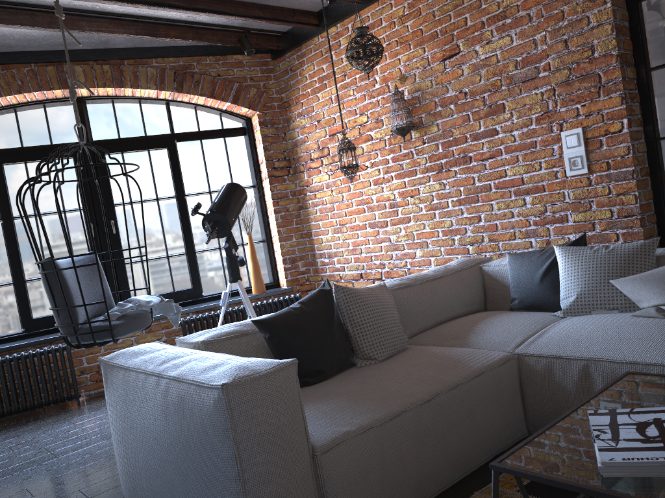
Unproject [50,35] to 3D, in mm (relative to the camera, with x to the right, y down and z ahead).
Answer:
(-2065, -1594, 4215)

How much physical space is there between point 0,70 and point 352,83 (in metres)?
2.69

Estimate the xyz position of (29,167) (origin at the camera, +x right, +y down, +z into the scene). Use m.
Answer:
(-20.08, -5.65, 38.17)

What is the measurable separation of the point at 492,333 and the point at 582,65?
161 centimetres

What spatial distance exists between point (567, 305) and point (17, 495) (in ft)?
9.08

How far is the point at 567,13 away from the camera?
10.4 feet

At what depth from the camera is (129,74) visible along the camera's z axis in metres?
4.73

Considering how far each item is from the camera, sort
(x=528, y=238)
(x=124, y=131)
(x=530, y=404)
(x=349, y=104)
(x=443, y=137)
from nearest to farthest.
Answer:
1. (x=530, y=404)
2. (x=528, y=238)
3. (x=443, y=137)
4. (x=349, y=104)
5. (x=124, y=131)

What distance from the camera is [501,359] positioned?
7.81ft

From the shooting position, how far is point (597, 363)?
2179mm

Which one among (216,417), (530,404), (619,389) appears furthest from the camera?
(530,404)

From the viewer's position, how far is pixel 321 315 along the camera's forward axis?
2487 millimetres

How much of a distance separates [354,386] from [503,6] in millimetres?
2533

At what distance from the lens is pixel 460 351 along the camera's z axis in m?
2.53

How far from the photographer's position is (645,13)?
10.1 feet

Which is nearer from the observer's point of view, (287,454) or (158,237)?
(287,454)

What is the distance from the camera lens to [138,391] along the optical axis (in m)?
2.01

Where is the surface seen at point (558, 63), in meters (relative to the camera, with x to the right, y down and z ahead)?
(1.28, -1.07, 3.26)

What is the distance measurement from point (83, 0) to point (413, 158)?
236 cm

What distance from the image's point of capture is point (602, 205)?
10.5ft

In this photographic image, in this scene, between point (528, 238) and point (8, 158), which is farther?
point (8, 158)

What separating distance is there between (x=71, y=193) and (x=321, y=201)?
38.6 m

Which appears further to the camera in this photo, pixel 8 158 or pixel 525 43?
pixel 8 158
